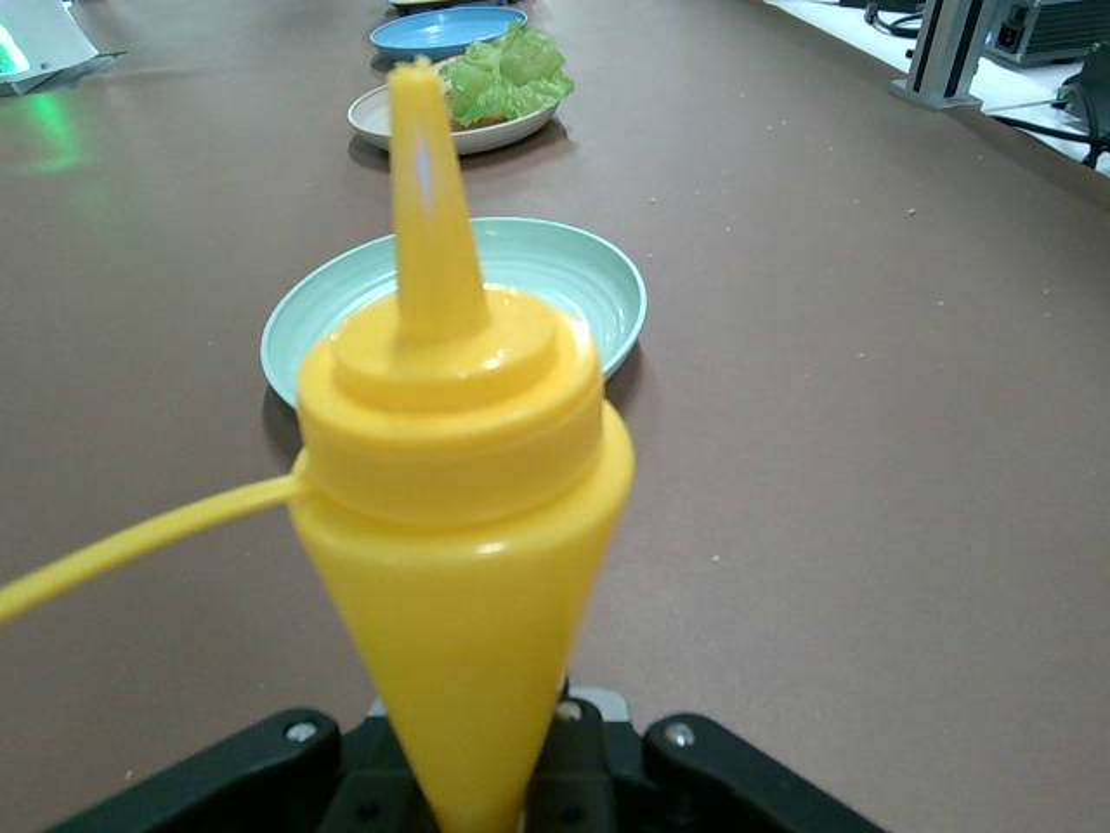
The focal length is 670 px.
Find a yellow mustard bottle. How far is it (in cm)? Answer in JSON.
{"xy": [463, 467], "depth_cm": 6.4}
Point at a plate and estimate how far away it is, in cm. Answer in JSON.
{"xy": [564, 264], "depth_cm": 39.7}
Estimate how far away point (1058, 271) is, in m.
0.381
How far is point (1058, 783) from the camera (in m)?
0.187
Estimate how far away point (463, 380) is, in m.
0.064
